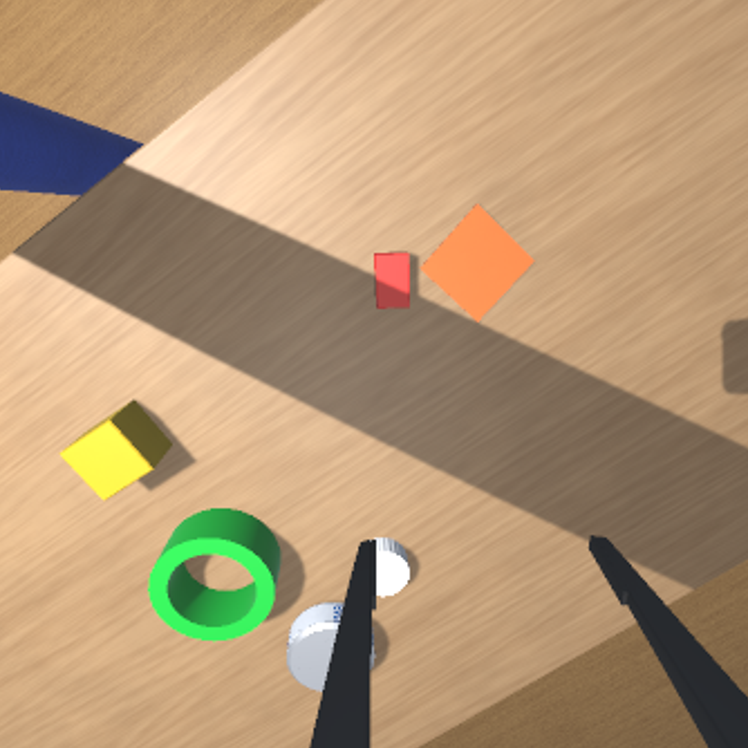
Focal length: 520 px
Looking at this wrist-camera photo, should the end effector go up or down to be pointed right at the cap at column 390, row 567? down
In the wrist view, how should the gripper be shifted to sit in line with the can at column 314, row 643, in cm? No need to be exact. left by 9 cm / down by 30 cm
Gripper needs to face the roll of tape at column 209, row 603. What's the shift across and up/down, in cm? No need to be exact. left by 19 cm / down by 26 cm
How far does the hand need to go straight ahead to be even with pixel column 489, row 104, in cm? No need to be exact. 31 cm
